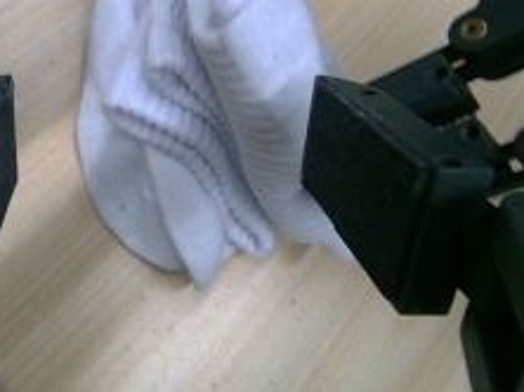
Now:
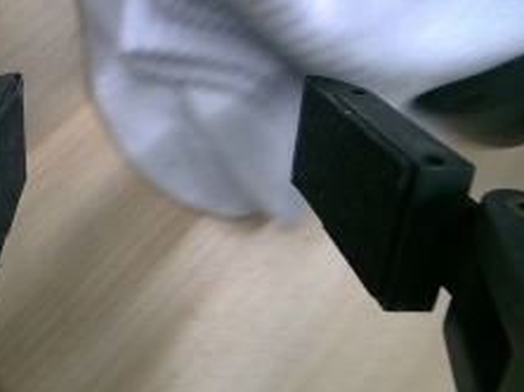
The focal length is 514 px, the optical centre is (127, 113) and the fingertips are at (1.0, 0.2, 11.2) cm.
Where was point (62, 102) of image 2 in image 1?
[38, 117]
